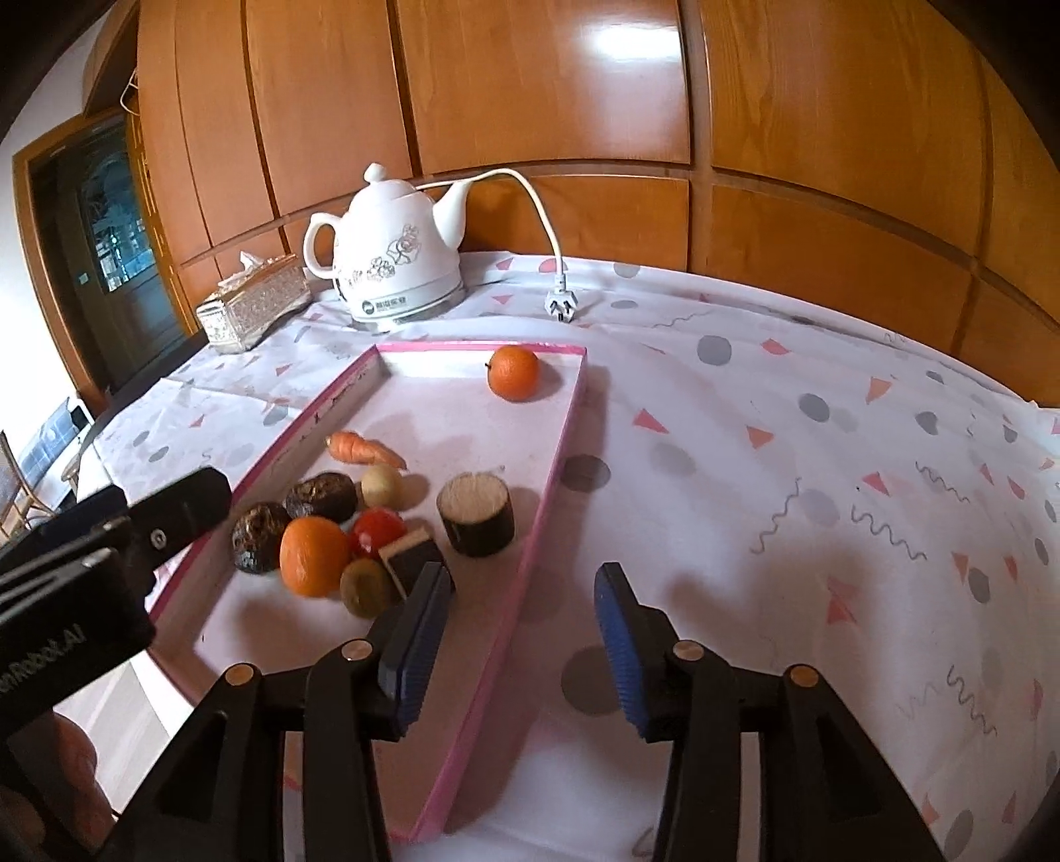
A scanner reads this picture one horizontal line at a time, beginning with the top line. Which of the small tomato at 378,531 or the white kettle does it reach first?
The white kettle

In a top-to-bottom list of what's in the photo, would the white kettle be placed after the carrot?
No

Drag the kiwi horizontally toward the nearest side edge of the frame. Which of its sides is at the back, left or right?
Right

